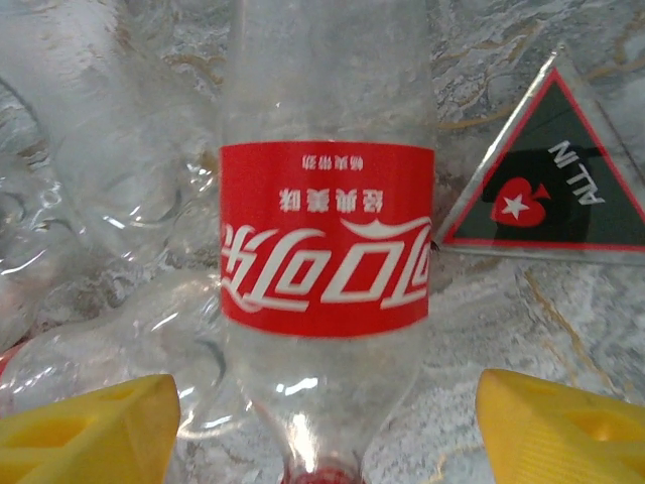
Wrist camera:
Query: which is deeper the triangular card at (549, 182) or the red-labelled bottle at (328, 237)
Tell me briefly.
Result: The more distant is the triangular card.
Query: which is deeper the surface at (455, 387) or the surface at (407, 316)
Tell me briefly.
Result: The more distant is the surface at (455, 387).
Query: which is deeper the surface at (458, 127) or the surface at (312, 342)
Tell me briefly.
Result: The more distant is the surface at (458, 127).
Query: Q: distance between the red-labelled bottle at (328, 237) and the triangular card at (549, 182)? Tell me briefly.
Result: About 0.071 meters apart.
Query: Find the depth of the surface at (179, 182). Tell me briefly.
Result: The camera is 0.130 meters from the surface at (179, 182).
Query: In the actual world, the surface at (553, 253) is how far from the surface at (458, 127)? Tell me briefly.
Result: Looks like 0.049 meters.
